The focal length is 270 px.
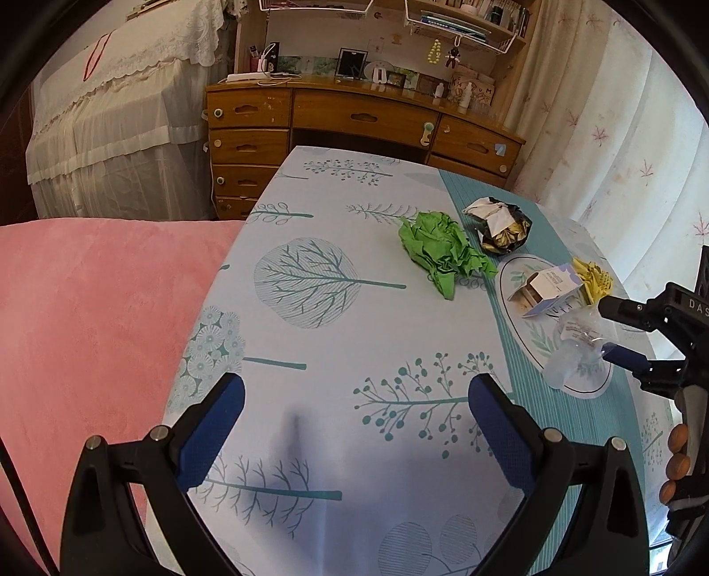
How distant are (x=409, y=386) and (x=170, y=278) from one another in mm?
372

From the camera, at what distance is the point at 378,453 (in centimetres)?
14.4

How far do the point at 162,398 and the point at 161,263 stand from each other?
0.753 feet

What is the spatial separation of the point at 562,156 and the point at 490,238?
67.8cm

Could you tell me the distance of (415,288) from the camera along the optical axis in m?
0.234

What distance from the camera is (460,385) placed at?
18.1 cm

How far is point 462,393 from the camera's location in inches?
6.96

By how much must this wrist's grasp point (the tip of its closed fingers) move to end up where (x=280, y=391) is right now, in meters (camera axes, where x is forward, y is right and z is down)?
(0.030, -0.045, 0.022)

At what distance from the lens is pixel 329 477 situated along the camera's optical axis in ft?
0.429

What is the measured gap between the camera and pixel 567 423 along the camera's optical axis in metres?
0.166

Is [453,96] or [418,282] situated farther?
[453,96]

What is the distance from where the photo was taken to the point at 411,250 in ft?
0.808

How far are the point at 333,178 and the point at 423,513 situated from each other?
36.9cm

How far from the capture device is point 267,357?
173mm

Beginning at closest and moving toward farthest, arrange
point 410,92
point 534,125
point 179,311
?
point 179,311 < point 534,125 < point 410,92

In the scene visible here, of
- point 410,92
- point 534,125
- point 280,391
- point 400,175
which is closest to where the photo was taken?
point 280,391

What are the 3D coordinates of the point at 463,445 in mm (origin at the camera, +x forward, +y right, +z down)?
(152, 73, 96)

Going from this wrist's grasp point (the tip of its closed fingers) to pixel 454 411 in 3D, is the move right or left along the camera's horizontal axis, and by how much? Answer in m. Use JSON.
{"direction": "right", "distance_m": 0.070}

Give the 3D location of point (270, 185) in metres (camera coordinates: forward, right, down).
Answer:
(0.312, -0.105, -0.144)

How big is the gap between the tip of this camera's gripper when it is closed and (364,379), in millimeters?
48

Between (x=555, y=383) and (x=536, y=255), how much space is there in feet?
0.669

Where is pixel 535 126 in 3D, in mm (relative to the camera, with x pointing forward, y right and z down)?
(678, 663, -630)

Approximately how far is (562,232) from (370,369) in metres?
0.479

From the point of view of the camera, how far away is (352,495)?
0.126 metres

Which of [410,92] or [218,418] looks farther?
[410,92]

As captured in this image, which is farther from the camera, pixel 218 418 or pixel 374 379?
pixel 374 379

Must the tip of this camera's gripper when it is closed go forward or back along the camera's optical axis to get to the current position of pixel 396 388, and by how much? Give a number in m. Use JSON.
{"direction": "forward", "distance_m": 0.043}
